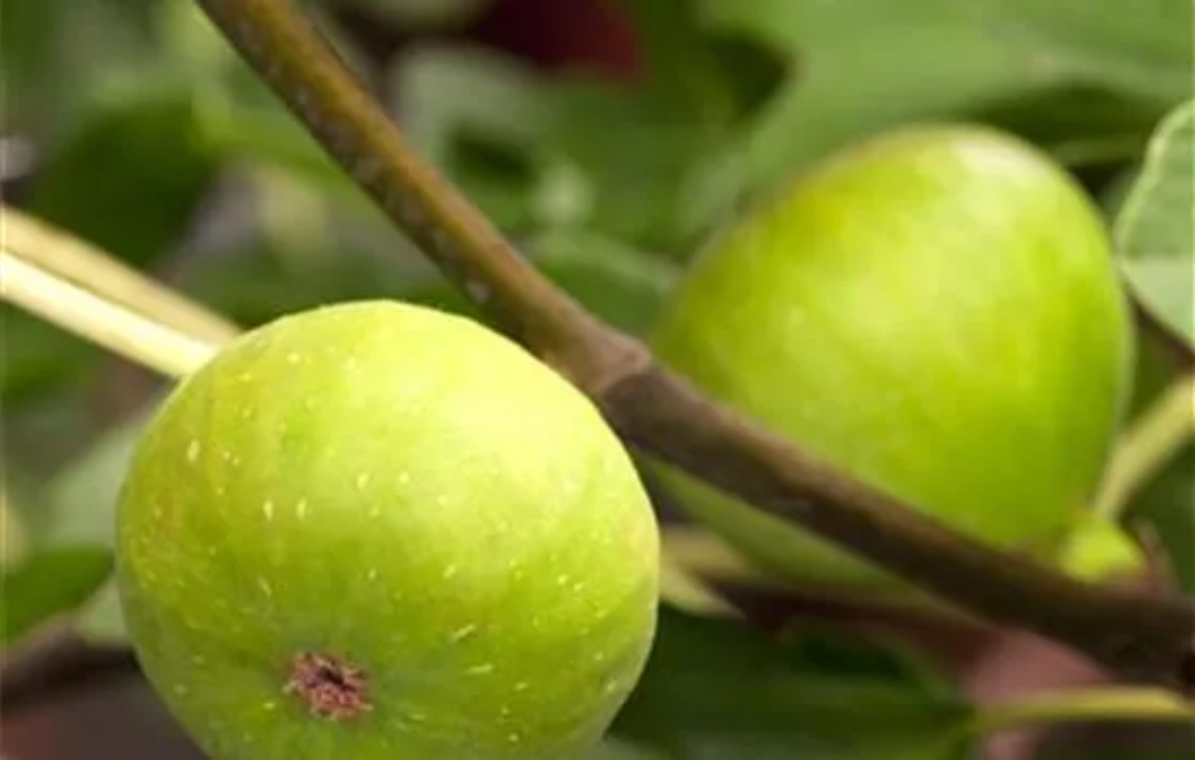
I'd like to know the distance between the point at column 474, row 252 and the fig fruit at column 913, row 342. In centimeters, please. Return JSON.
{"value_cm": 5.1}

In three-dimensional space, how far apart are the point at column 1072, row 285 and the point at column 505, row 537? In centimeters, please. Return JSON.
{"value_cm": 8.6}

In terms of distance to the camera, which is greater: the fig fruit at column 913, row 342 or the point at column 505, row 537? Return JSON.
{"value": "fig fruit at column 913, row 342"}

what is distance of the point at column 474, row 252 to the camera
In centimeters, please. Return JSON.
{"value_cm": 30.1}

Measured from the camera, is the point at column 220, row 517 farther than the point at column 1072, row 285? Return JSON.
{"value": false}

